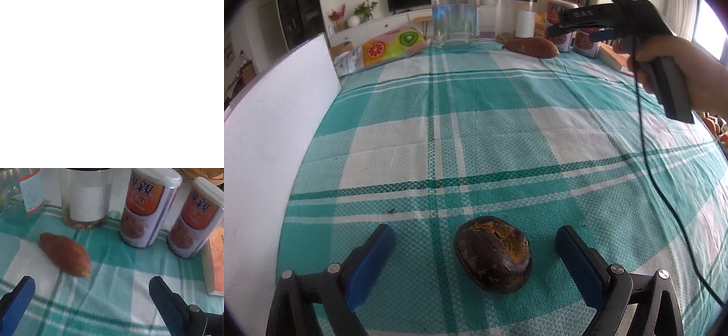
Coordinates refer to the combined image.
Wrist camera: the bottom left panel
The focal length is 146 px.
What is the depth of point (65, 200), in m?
0.201
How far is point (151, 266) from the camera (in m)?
0.198
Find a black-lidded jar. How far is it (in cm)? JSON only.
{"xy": [87, 187], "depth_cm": 17.6}
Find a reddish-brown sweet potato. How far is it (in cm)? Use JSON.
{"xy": [65, 255], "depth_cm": 16.3}
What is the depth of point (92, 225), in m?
0.227
